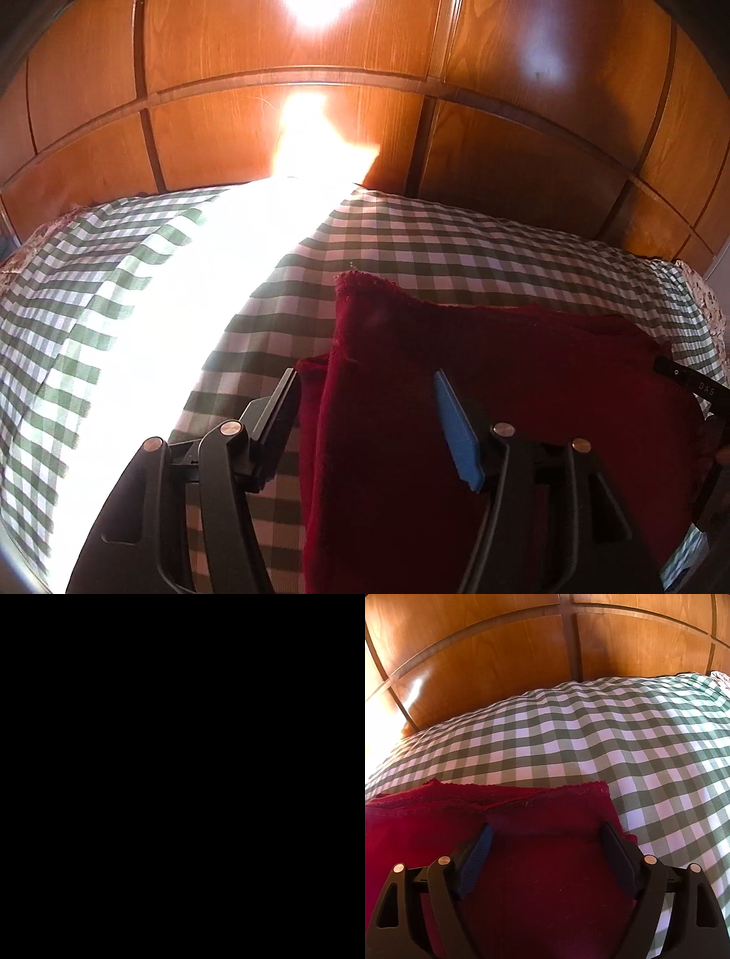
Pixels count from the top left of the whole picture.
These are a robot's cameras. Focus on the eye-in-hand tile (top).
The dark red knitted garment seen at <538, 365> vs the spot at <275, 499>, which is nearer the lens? spot at <275, 499>
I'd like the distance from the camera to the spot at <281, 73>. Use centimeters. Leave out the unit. 23.6
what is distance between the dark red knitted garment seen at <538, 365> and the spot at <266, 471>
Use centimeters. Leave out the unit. 16.9
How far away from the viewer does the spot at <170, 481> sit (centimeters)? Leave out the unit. 5.2
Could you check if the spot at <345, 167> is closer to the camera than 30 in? yes
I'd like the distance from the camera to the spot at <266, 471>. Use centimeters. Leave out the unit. 6.4
